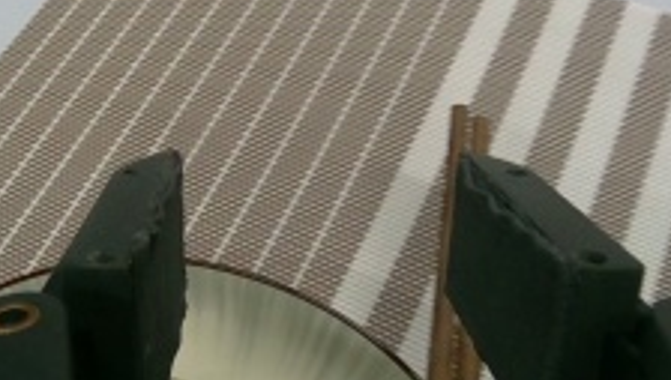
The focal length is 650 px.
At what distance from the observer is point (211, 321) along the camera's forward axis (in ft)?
0.54

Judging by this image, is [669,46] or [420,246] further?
[669,46]

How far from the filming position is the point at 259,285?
16.1 centimetres

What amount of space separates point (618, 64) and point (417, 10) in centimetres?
6.9

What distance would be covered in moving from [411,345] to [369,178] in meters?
0.05

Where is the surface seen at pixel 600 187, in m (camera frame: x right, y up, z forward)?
(0.080, 0.001, 0.209)

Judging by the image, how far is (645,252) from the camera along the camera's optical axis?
0.20 meters

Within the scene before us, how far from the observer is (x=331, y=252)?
0.20 m

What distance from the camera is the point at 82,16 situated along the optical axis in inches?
9.36

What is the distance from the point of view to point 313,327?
0.521ft

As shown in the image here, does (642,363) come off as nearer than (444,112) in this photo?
Yes

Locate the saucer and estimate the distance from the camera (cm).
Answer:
[304,327], 15.9 cm

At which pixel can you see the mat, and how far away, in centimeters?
[289,52], 23.0 centimeters

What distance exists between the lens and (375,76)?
0.742 ft

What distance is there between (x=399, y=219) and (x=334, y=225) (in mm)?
20

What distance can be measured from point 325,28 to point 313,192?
66 millimetres

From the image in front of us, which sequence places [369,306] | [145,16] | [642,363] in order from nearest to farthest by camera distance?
[642,363] → [369,306] → [145,16]

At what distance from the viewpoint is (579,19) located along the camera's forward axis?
237mm

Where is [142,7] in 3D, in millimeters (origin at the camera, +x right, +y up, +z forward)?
(-74, 70, 240)
